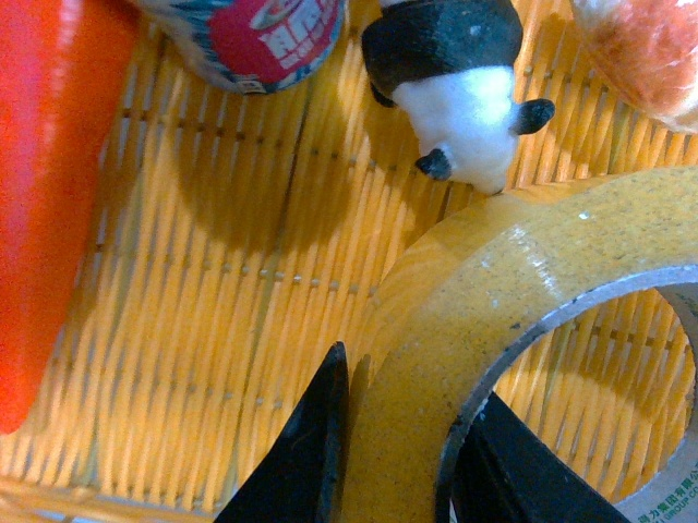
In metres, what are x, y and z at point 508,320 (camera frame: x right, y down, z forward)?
(0.024, 0.008, 0.066)

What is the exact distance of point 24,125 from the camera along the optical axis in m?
0.094

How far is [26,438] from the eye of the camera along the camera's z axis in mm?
134

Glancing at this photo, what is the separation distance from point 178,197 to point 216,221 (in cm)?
1.3

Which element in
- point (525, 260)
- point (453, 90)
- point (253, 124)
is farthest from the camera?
point (253, 124)

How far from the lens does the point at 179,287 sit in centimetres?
13.3

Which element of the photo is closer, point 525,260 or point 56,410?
point 525,260

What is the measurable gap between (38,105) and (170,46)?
44 millimetres

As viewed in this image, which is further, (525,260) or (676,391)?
(676,391)

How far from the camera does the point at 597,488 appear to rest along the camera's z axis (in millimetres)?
136

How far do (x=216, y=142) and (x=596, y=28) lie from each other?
0.102 metres

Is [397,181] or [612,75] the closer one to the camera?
[612,75]

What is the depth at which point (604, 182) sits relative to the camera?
67 millimetres

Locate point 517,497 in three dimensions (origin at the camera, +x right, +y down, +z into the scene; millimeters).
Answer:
(23, 31, 59)

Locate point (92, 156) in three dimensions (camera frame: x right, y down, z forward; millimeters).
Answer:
(-66, -29, 112)

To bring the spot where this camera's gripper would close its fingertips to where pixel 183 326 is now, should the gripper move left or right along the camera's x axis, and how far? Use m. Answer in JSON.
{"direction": "left", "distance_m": 0.060}

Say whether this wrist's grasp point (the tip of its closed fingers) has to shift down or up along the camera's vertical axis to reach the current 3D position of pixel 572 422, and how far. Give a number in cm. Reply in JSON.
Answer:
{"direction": "down", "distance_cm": 2.7}

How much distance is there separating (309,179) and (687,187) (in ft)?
0.302

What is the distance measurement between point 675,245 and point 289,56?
0.287ft

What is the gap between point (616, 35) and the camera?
0.096 metres

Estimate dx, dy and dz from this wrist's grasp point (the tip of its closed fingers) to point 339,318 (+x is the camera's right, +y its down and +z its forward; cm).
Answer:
(-1.2, -0.6, 3.3)

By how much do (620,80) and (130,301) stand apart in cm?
14.7

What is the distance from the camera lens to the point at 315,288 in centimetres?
13.6

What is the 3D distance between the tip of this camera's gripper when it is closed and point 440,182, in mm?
58

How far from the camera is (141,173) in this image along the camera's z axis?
129mm

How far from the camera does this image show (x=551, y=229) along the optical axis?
0.066 m

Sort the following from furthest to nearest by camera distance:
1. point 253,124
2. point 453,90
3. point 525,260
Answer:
point 253,124
point 453,90
point 525,260
